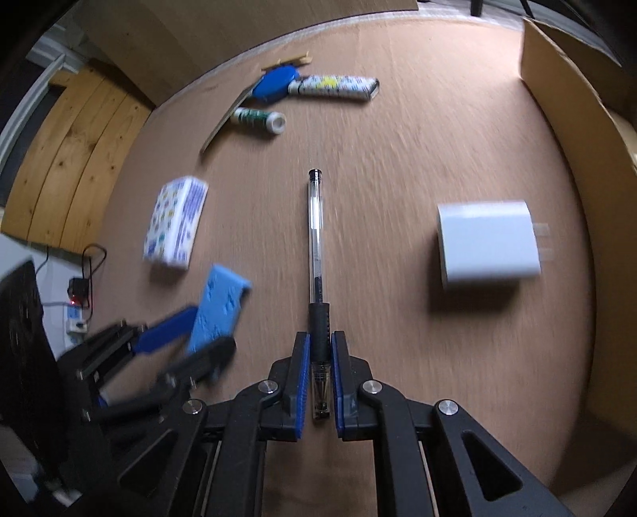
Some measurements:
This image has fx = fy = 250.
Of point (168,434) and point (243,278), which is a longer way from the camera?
point (243,278)
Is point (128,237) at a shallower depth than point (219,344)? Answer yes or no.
no
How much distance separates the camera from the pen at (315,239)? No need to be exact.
140 millimeters
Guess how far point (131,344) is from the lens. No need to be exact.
131 millimeters
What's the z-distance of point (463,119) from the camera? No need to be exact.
120 millimeters
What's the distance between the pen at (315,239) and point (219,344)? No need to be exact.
86 millimeters
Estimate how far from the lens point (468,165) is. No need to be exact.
115 millimeters
